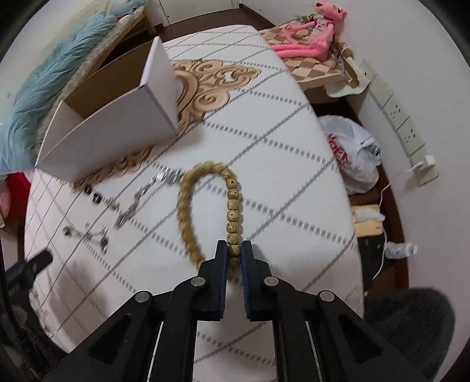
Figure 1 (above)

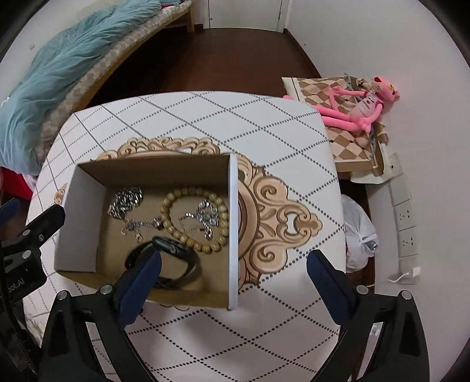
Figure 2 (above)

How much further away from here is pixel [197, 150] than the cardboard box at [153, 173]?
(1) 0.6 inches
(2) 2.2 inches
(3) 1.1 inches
2
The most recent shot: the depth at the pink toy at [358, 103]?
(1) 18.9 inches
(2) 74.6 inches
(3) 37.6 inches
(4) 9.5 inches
1
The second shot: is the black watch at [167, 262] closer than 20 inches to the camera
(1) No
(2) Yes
2
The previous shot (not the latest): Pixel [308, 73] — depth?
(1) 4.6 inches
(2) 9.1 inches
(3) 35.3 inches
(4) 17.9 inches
4
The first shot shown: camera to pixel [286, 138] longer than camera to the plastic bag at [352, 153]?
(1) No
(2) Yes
1
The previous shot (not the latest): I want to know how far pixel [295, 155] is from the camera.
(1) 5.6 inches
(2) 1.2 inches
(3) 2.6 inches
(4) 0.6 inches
1
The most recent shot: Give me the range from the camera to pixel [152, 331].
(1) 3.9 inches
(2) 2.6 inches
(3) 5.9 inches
3
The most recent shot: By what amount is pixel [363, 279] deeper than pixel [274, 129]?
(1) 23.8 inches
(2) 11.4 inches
2
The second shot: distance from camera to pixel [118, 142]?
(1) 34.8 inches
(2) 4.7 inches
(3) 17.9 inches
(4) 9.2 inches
4
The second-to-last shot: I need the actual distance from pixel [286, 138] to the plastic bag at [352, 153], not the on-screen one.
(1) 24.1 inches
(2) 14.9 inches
2
